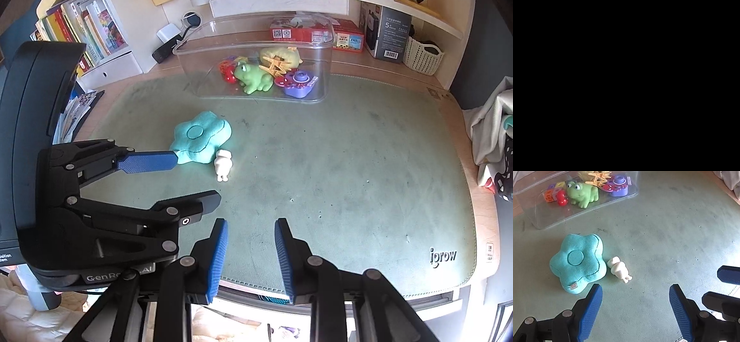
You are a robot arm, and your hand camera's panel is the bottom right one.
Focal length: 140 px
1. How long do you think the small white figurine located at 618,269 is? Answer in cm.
Around 3.6 cm, longest side.
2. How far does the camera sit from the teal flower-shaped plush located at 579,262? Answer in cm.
Close to 15.8 cm.
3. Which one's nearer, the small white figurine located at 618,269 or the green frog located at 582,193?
It's the small white figurine.
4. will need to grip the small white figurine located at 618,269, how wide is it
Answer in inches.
Around 0.7 in, I'd say.
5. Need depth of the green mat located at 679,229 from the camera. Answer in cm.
The camera is 22.5 cm from the green mat located at 679,229.
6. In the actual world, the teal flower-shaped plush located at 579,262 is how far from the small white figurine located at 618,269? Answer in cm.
About 5.0 cm, straight-line.
